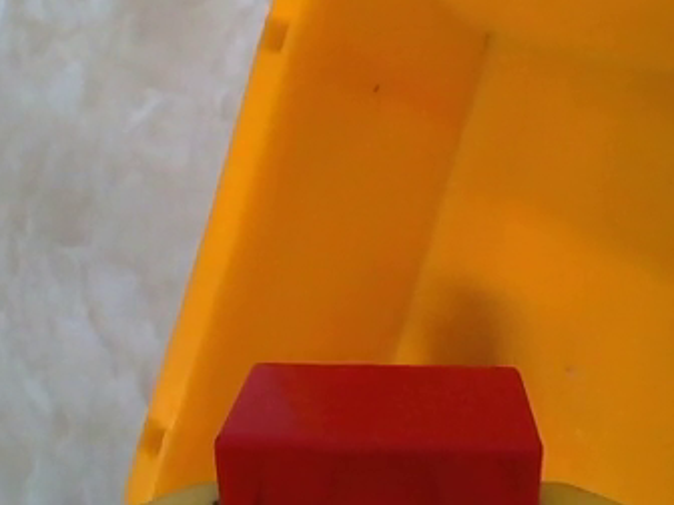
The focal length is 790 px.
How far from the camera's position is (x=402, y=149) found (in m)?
0.198

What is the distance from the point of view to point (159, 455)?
0.170 meters

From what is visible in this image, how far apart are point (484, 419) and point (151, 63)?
252 mm

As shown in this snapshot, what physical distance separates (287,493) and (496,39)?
0.546 feet

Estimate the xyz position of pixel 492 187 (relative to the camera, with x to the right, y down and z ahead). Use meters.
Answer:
(0.042, -0.018, 0.213)

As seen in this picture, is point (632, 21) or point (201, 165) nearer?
point (632, 21)

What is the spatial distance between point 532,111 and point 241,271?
0.303 ft

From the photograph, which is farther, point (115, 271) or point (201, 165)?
point (115, 271)

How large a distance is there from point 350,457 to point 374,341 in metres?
0.140

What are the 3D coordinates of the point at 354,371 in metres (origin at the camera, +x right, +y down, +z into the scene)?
(0.002, 0.014, 0.092)

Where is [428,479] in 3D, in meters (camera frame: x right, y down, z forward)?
(0.009, 0.021, 0.074)

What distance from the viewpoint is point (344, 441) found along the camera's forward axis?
0.075 metres

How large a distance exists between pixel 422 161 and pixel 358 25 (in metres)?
0.049

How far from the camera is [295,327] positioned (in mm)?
186

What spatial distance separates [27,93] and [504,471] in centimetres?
32.0

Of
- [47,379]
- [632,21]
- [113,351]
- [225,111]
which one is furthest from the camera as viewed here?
[47,379]

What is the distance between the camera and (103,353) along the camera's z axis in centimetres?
30.1

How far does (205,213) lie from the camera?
27.7 cm

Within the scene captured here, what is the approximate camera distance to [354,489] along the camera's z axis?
7.5 centimetres

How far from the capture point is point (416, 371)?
0.092m

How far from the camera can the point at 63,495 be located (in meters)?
0.307

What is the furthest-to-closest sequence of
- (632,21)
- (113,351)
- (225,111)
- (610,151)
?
(113,351), (225,111), (610,151), (632,21)
